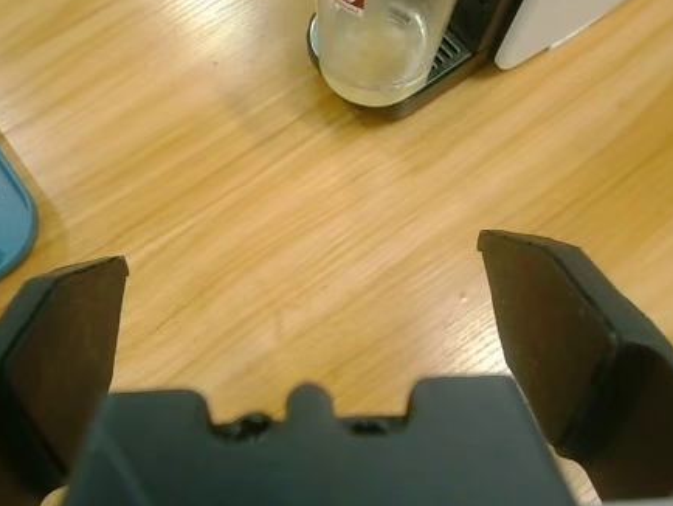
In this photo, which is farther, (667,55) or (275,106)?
(667,55)

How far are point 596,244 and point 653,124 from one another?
0.09 m

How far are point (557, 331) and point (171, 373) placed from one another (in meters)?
0.20

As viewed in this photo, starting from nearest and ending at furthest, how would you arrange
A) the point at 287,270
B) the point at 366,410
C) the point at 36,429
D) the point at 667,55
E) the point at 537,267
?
the point at 36,429, the point at 537,267, the point at 366,410, the point at 287,270, the point at 667,55

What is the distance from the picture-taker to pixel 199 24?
0.32 metres

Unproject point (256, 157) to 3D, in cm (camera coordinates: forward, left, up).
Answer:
(28.6, 4.9, 5.9)

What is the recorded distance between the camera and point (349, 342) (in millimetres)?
250

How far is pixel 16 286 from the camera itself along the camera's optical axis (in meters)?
0.25

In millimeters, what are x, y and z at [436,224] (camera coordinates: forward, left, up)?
(277, -58, 16)

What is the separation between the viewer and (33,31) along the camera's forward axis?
309 mm

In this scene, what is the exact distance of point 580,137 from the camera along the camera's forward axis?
0.30m

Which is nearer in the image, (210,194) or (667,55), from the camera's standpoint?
(210,194)

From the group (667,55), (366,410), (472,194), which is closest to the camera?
(366,410)

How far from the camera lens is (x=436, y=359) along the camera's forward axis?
0.821 feet

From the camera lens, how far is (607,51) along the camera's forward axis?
12.76 inches

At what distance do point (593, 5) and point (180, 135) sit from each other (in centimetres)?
26.8

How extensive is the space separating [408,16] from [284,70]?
0.11 meters

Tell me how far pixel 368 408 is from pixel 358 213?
112 millimetres

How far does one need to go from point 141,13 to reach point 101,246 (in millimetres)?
168

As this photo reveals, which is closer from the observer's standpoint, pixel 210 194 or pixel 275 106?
pixel 210 194

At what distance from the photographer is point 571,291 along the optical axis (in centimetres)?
8.7

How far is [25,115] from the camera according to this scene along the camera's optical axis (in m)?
0.29

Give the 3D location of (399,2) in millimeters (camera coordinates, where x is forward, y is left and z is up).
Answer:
(208, -26, 106)
